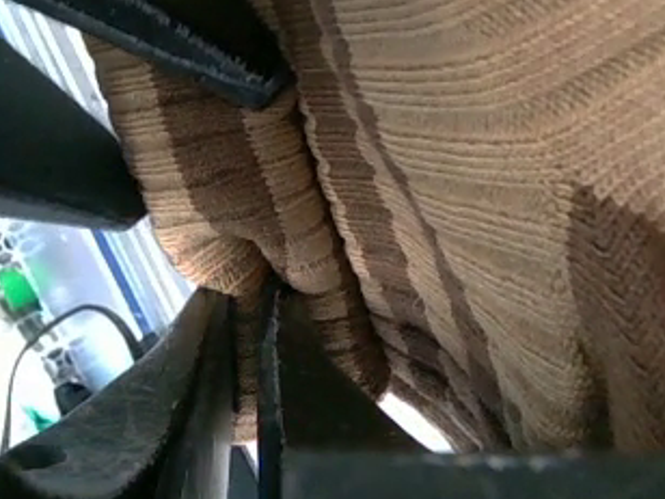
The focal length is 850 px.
Operator: Distance of the surface at (98, 165) from the lens (cm)?
Robot: 13.3
Operator: Does the surface at (532, 238) or the surface at (210, 106) sit farther from the camera?
Robot: surface at (210, 106)
Operator: Which is the far one, the surface at (273, 117) or the surface at (527, 46)?
Robot: surface at (273, 117)
Operator: How far does the camera sit from the surface at (633, 176) (cm)?
Robot: 7.8
Operator: Quick one: depth of the surface at (348, 318) (cm)?
Robot: 13.5
Operator: Q: distance between the surface at (527, 46) and the surface at (210, 106) (cm)?
Robot: 5.6
Operator: In three-dimensional space, how far apart are the surface at (633, 176) and the surface at (98, 165) (cm)?
Robot: 8.5
